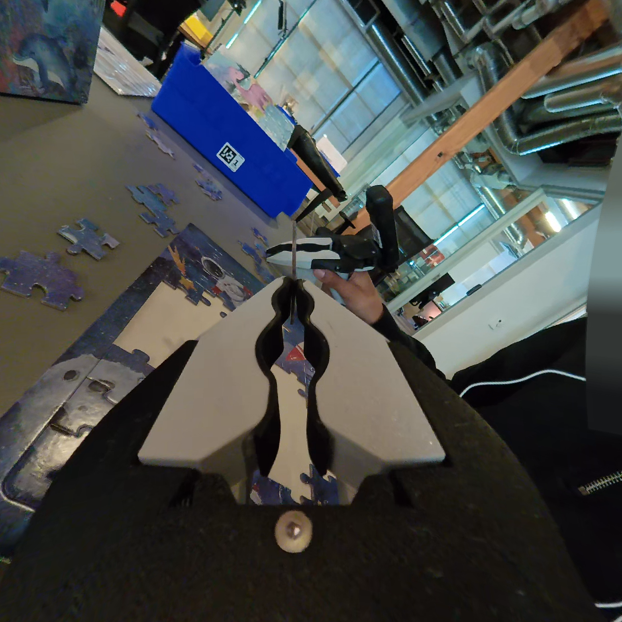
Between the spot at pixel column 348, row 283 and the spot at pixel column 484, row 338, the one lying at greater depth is the spot at pixel column 484, row 338.
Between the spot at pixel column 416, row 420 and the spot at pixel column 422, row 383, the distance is 1.3 cm.
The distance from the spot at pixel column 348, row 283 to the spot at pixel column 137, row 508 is 41.7 cm.
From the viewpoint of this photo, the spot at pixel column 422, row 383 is 8.3 cm away.
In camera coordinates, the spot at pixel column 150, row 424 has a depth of 6.9 cm.
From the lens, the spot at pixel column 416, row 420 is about 7.3 cm away.
